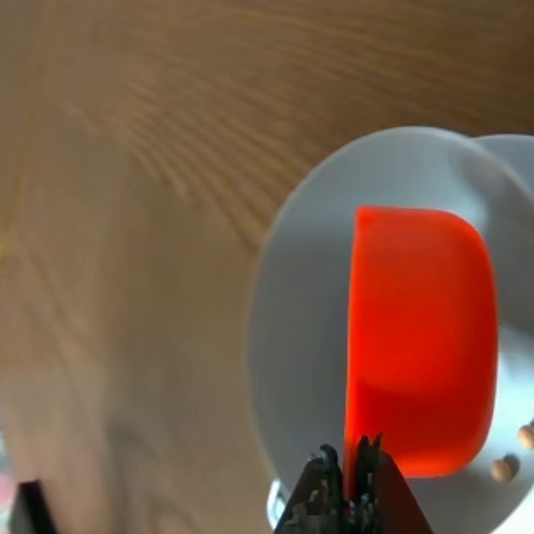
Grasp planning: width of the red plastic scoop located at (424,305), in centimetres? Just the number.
3.0
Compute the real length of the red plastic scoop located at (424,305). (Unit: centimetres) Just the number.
5.7
